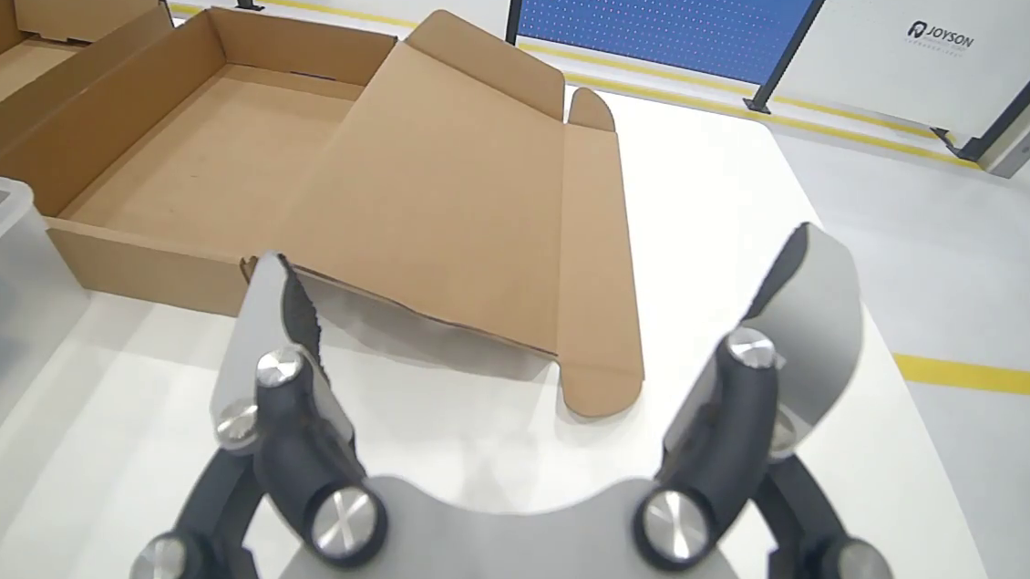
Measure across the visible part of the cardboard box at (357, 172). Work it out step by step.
True size ≈ 48.0 cm
Edge pixels: (72, 99), (628, 242)
Apparent size = √((628 − 72)² + (242 − 99)²) = 574 px
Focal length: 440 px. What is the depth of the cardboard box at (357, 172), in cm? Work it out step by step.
Depth = focal length × true size ÷ apparent size = 440 × 48.0 ÷ 574 = 36.8 cm
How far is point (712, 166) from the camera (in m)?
0.508
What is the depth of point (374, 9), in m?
2.346
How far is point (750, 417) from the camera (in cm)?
7.0
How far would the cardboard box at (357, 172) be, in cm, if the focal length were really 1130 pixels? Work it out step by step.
Depth = focal length × true size ÷ apparent size = 1130 × 48.0 ÷ 574 = 94.5 cm
